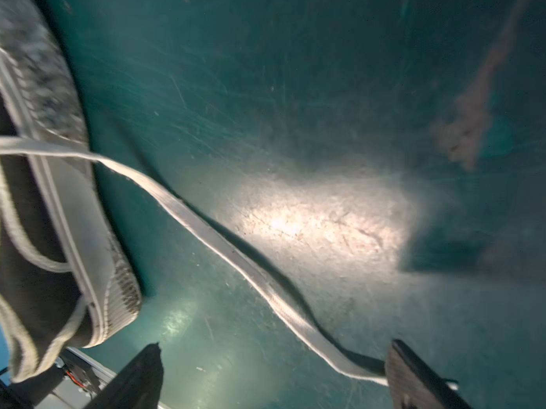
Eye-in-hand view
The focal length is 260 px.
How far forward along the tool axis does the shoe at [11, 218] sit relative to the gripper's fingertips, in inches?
approximately 2.4 in
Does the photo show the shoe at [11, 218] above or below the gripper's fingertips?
above
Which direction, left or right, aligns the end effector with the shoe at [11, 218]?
left
